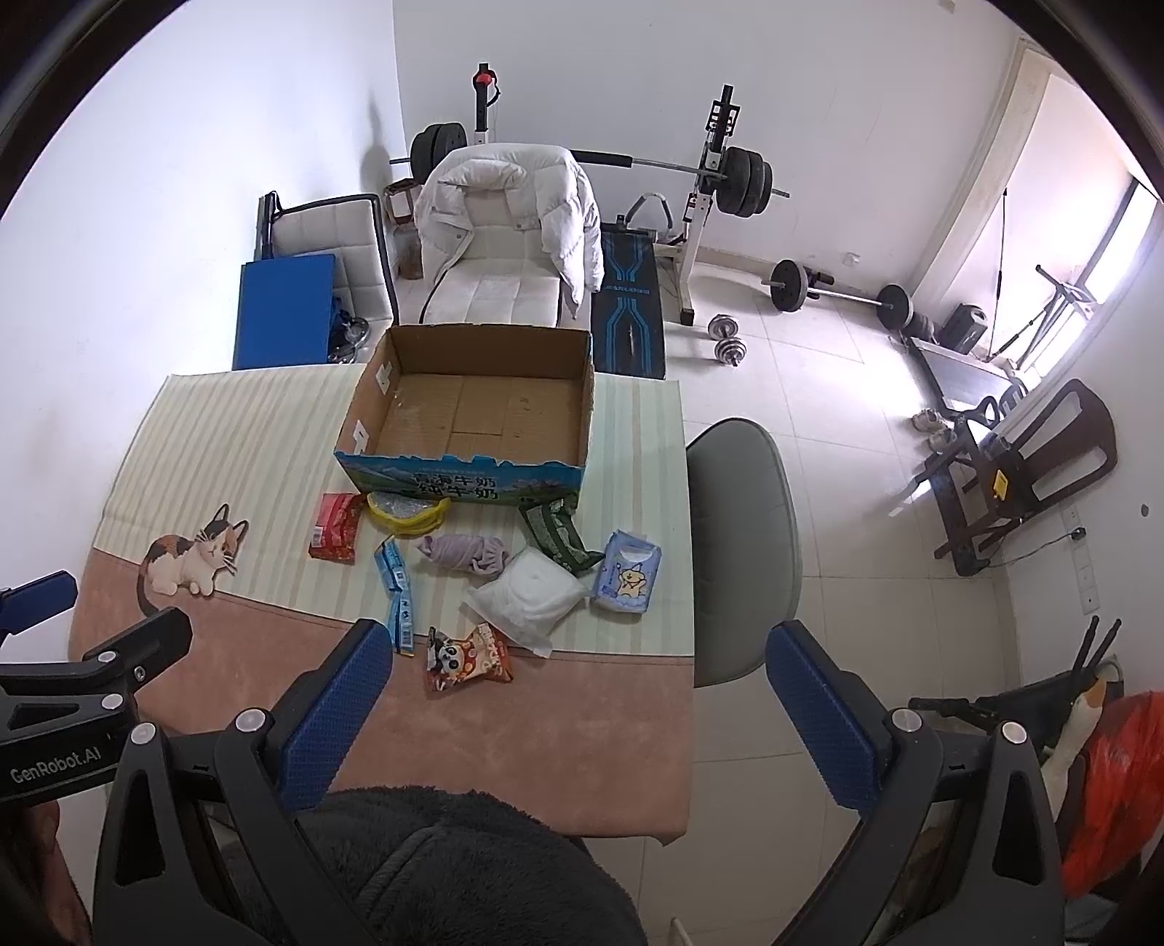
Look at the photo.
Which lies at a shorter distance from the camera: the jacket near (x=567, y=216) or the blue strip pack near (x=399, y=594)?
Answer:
Closer: the blue strip pack
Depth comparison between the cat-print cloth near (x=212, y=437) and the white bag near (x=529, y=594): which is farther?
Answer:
I'd go with the cat-print cloth.
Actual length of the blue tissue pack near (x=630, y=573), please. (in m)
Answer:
That's around 0.100 m.
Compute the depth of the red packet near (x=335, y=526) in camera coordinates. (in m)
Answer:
Somewhere near 0.552 m.
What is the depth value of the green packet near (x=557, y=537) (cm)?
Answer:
The camera is 55.2 cm from the green packet near (x=557, y=537).
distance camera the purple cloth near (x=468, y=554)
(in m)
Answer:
Around 0.546 m.
